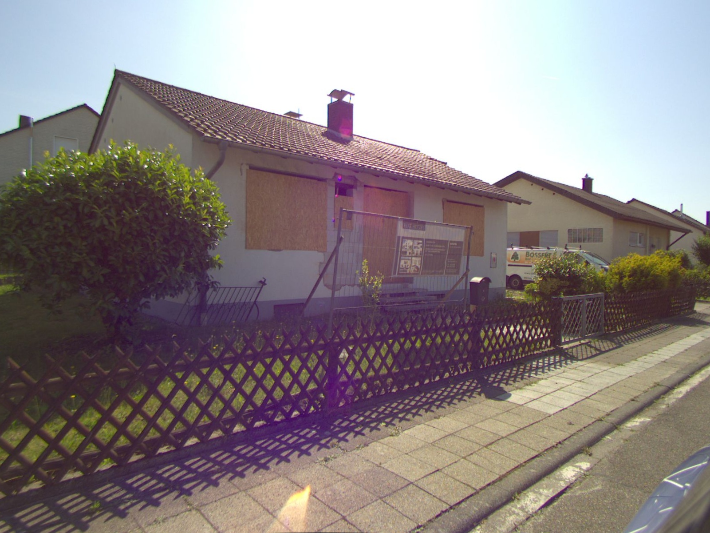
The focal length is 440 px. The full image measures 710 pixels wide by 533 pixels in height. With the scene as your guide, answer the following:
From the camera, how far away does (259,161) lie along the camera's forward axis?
8.95 m

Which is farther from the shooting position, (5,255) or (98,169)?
(98,169)

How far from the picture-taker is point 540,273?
424 inches

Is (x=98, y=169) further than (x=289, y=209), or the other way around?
(x=289, y=209)

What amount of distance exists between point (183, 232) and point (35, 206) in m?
1.59

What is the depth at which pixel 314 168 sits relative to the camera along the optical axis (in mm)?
9897

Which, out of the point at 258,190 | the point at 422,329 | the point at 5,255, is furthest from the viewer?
the point at 258,190

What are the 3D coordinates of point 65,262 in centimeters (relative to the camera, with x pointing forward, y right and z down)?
(455, -313, -4)

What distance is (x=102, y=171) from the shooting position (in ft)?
16.6

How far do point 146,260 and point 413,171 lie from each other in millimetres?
8150

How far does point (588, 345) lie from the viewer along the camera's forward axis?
26.2 ft

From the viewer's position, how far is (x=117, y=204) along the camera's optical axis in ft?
15.9

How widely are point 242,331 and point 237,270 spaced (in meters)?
1.91

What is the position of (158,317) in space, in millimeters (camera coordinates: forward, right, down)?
(8965, -4119, 1035)

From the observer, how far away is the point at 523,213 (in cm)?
2725

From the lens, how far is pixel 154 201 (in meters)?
5.12

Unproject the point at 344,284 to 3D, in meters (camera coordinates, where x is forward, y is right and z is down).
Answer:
(10.70, -0.28, 0.42)

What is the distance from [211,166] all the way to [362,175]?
420cm

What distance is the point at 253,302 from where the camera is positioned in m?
8.85

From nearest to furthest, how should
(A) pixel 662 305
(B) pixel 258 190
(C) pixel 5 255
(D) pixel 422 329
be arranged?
(C) pixel 5 255
(D) pixel 422 329
(B) pixel 258 190
(A) pixel 662 305

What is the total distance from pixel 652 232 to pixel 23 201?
3447cm

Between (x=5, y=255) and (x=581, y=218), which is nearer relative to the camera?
(x=5, y=255)

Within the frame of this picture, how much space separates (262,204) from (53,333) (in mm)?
4320
